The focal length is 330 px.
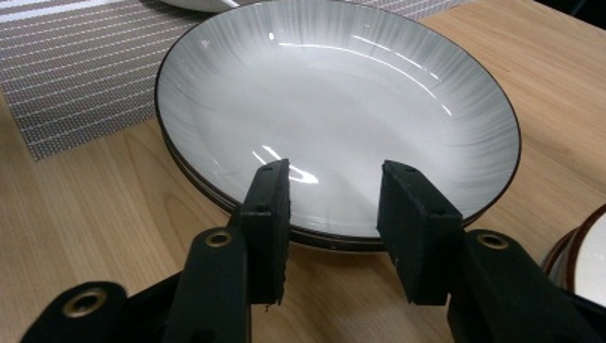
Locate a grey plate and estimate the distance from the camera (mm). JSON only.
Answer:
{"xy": [338, 107], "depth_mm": 201}

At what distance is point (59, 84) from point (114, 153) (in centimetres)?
7.4

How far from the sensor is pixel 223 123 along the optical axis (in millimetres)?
174

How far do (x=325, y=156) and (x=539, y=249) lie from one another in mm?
118

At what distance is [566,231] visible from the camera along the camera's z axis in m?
0.172

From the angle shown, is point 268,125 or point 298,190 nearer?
point 298,190

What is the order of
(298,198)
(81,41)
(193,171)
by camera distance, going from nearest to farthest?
(193,171) → (298,198) → (81,41)

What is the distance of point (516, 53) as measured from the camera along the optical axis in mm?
300

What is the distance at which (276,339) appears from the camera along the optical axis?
12.3cm

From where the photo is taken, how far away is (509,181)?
13.5cm

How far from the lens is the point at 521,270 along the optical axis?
6.0 centimetres

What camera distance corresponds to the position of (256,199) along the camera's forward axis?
78 millimetres

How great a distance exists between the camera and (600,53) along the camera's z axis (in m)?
0.319

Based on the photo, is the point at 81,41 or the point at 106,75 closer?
the point at 106,75

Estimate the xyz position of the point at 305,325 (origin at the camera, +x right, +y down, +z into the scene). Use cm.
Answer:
(0.1, 6.1, 12.7)

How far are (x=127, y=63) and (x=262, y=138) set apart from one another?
0.122 meters

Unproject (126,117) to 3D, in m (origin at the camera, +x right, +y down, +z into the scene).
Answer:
(-0.103, -0.031, 0.189)

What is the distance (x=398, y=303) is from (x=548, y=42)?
331 mm
